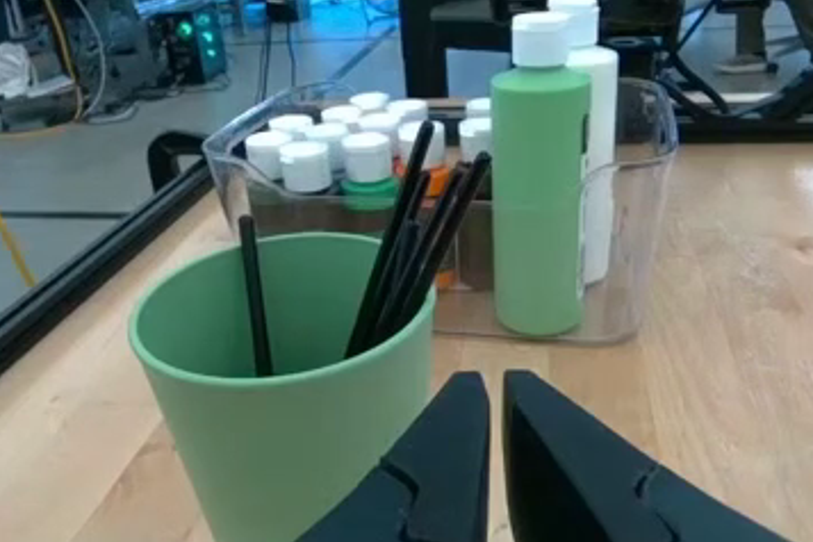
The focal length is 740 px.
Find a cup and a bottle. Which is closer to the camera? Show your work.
Cup: at (283, 438), depth ≈ 18.7 cm
Bottle: at (540, 89), depth ≈ 34.4 cm
Comparison: 18.7 < 34.4
Answer: cup
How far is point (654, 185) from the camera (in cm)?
36.6
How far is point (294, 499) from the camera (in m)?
0.197
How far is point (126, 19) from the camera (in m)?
4.312
